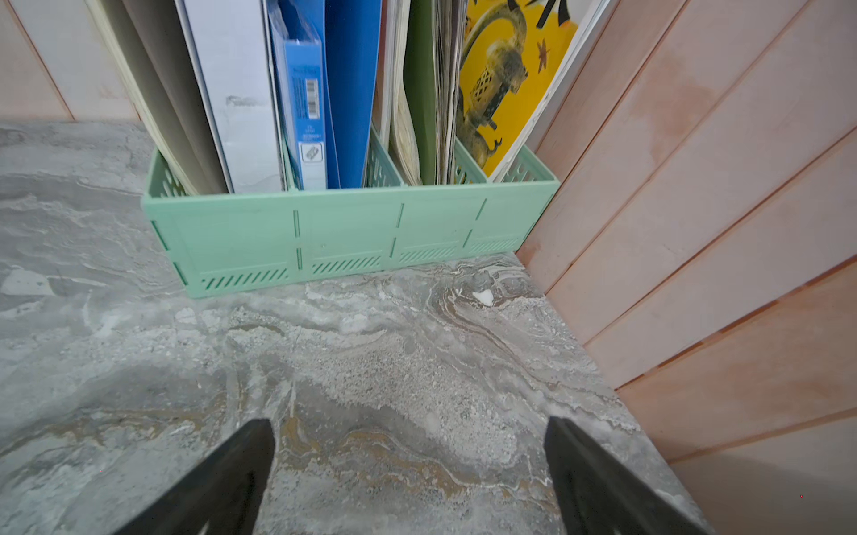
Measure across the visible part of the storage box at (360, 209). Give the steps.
True span ≈ 31.8 cm
Endpoints: (153, 225), (552, 196)
Span in pixels = √((552 - 153)² + (225 - 196)²) = 400 px
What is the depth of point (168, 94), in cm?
17.4
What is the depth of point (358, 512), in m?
0.18
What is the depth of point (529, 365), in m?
0.27
